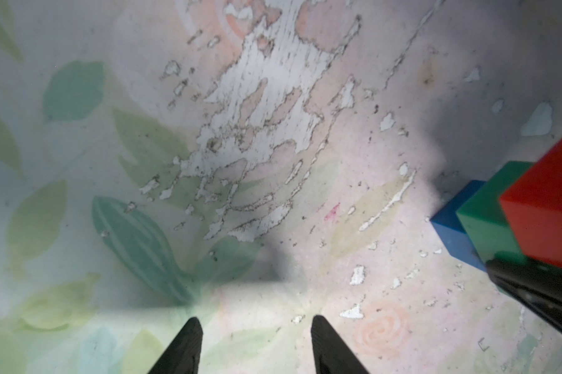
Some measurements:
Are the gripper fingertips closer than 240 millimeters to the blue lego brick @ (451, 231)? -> Yep
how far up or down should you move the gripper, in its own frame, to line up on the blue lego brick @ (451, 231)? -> 24 millimeters up
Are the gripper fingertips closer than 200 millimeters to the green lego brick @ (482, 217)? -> Yep
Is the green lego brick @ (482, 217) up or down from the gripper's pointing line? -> Up
